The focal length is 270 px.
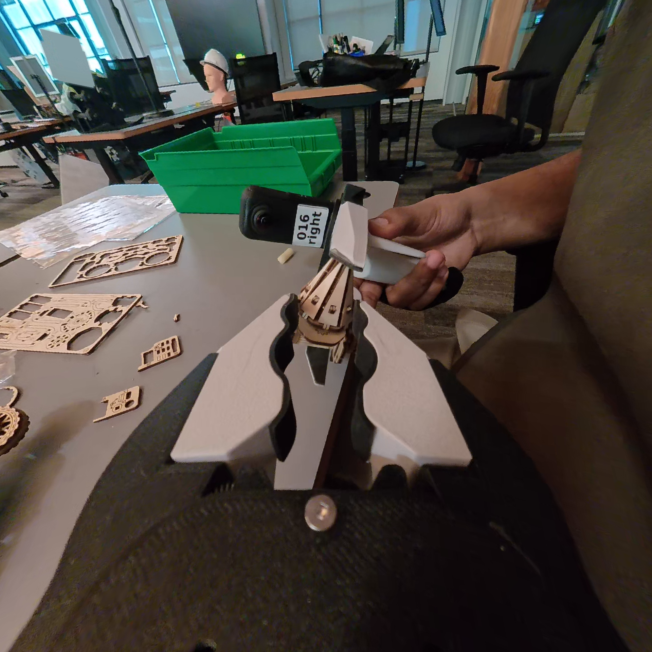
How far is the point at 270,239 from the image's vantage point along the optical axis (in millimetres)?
262

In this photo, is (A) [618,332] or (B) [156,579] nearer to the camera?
(B) [156,579]

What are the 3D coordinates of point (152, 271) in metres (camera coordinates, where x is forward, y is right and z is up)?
(0.378, -0.240, 0.076)

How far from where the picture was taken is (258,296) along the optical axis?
313mm

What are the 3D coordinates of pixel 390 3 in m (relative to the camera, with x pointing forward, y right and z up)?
(4.719, 1.110, 5.563)

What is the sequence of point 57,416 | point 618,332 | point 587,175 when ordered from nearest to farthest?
point 618,332 → point 587,175 → point 57,416

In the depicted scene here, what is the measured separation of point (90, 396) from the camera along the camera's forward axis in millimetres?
234

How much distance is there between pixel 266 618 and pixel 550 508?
56mm

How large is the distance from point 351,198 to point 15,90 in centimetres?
590.9

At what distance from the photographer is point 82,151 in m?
2.61

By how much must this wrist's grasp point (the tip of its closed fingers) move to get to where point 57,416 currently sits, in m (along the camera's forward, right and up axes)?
(0.069, -0.217, -0.088)

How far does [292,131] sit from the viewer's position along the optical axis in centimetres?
55.0

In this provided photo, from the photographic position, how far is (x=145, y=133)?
81.11 inches

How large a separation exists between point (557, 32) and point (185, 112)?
8.303 feet

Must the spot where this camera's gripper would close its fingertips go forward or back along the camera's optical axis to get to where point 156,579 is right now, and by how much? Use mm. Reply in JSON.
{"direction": "back", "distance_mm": 110}

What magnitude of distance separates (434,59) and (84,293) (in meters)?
6.81

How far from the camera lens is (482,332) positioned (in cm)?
30.7

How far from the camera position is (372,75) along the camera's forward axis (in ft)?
4.15

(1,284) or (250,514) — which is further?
(1,284)

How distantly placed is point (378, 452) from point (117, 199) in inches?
31.70

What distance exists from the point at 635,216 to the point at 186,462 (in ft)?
0.61

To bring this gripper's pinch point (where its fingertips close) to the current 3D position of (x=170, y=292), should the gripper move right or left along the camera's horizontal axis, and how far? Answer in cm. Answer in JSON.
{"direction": "left", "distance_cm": 19.0}

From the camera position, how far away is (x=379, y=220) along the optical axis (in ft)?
0.65

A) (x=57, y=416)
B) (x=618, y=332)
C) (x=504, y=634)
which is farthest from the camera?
(x=57, y=416)

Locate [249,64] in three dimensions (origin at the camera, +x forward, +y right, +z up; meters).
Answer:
(2.461, -0.692, 2.354)

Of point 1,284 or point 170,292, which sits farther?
point 1,284

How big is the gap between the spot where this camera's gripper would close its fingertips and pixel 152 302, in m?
0.27
